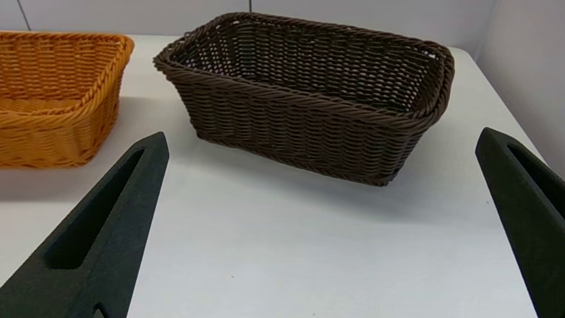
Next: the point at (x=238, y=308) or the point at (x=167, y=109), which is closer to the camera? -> the point at (x=238, y=308)
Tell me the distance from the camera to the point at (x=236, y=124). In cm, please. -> 40.5 centimetres
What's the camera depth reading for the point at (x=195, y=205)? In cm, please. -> 36.9 centimetres
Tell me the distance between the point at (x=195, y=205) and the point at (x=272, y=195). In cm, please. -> 7.1 centimetres
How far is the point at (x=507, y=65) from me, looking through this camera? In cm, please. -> 59.2 centimetres
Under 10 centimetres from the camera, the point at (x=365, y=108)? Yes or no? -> no
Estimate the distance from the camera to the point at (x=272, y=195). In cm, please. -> 37.8 centimetres
